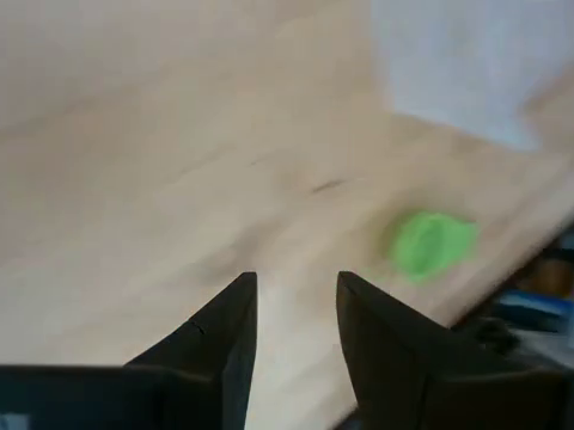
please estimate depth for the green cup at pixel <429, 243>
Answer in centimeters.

roughly 33 cm

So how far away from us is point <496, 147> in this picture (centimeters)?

roughly 39 cm

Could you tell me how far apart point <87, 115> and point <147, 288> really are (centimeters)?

roughly 9 cm

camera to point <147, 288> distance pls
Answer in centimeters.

roughly 20 cm

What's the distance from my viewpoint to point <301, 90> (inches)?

roughly 9 in

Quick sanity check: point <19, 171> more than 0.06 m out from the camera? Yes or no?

yes

